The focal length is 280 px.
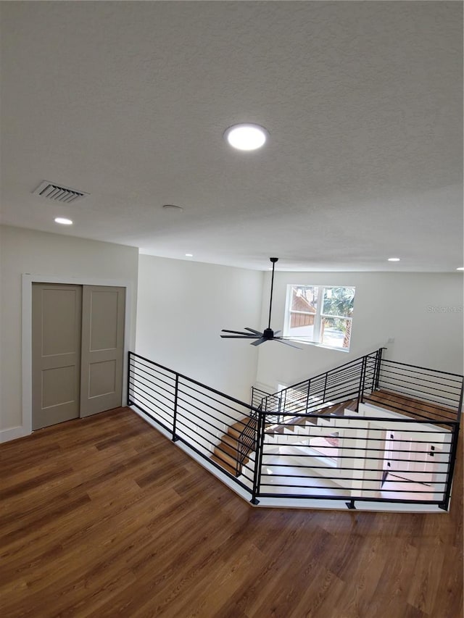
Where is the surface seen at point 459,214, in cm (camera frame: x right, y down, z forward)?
(152, -63, 186)

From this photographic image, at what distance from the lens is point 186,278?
6.23 m

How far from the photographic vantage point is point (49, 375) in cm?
373

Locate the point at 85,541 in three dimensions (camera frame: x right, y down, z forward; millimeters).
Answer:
(-1124, 1790, 2143)

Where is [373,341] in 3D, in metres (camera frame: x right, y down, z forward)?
(3.15, 0.73, 6.21)

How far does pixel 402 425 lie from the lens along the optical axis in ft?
16.8

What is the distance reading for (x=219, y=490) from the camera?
2766mm

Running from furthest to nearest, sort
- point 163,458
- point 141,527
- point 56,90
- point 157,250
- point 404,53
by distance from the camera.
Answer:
1. point 157,250
2. point 163,458
3. point 141,527
4. point 56,90
5. point 404,53

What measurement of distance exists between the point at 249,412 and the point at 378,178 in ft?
26.5

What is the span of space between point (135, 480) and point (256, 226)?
2.79 meters

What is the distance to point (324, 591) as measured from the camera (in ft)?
6.10

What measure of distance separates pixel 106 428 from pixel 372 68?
4.34m

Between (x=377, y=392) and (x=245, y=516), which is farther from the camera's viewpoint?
(x=377, y=392)

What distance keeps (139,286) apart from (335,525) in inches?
183

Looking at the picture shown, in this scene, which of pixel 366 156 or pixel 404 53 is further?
pixel 366 156

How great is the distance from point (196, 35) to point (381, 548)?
3.25m

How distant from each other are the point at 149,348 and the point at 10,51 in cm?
527

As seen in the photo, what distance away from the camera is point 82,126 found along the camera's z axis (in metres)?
1.09

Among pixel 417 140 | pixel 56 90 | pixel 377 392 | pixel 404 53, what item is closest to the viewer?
pixel 404 53

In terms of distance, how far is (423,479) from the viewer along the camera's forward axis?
7.06 meters

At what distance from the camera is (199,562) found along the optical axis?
6.63ft

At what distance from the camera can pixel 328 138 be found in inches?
43.0

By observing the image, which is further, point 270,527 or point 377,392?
point 377,392
